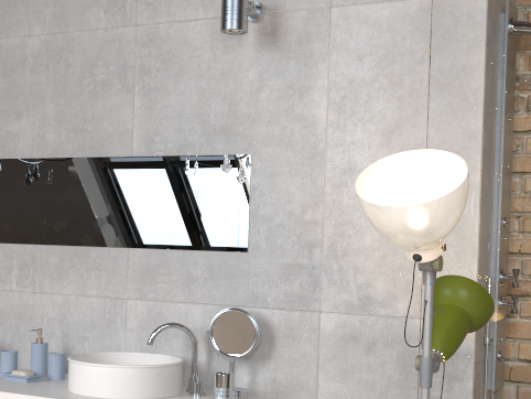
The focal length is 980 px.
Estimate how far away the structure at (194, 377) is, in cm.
376.9
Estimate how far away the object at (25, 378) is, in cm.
392.9
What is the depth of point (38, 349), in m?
4.03
